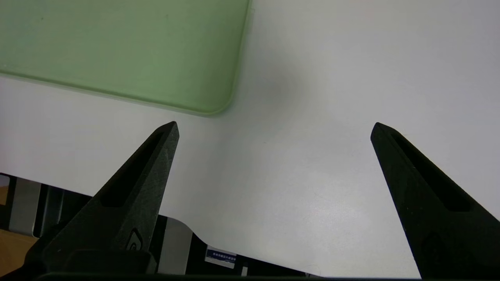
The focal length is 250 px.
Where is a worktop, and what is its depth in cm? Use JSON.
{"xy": [296, 187], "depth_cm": 31.4}
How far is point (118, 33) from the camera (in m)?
0.34
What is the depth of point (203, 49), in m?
0.32
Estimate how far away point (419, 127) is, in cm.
29.2
